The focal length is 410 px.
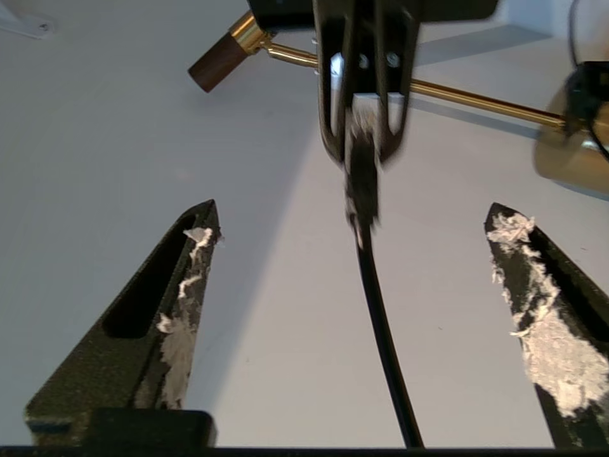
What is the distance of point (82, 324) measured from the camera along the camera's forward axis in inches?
13.94

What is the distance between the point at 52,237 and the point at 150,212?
0.090 metres

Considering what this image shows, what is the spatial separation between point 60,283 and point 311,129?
0.287 meters

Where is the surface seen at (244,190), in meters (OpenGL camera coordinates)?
(-0.059, 0.038, -0.417)

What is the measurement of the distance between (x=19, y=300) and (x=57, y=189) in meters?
0.112

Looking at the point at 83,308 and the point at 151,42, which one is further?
the point at 151,42

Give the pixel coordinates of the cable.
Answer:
(380, 317)

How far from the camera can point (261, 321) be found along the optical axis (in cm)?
36.2

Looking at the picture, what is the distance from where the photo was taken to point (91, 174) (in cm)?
41.9

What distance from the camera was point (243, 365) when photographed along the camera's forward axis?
1.138 ft

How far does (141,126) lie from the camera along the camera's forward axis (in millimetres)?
447

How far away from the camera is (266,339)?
355 millimetres

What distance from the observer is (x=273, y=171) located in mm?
429

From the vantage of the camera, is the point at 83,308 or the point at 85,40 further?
the point at 85,40

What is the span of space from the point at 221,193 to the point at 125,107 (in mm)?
155

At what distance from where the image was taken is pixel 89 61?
1.593ft

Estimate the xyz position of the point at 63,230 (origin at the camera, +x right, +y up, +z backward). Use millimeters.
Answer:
(-224, -2, -392)
